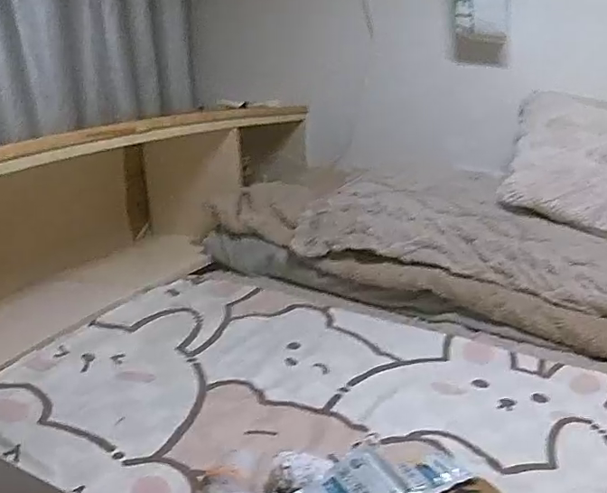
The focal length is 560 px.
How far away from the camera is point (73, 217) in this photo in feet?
3.546

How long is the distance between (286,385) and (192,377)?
122 mm

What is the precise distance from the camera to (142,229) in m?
1.281

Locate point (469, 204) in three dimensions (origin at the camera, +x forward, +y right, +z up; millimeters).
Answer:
(1006, 305, 89)

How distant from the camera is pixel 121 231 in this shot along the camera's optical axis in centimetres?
121.5

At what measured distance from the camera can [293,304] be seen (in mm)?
927

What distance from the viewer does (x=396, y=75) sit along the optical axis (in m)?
1.316

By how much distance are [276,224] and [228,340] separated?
12.67 inches

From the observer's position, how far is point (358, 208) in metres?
0.997

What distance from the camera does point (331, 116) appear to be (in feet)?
4.640

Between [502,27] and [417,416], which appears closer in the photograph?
[417,416]

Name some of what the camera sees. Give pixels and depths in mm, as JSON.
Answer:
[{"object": "wooden shelf", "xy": [39, 154], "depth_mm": 692}]

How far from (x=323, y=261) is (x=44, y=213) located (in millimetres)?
539

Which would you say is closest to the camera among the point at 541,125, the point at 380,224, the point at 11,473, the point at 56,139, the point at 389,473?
the point at 11,473

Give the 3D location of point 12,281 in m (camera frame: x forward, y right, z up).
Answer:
(0.940, -0.535, -0.043)

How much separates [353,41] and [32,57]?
2.427 feet

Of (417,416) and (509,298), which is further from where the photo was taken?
(509,298)

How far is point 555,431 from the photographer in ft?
2.004
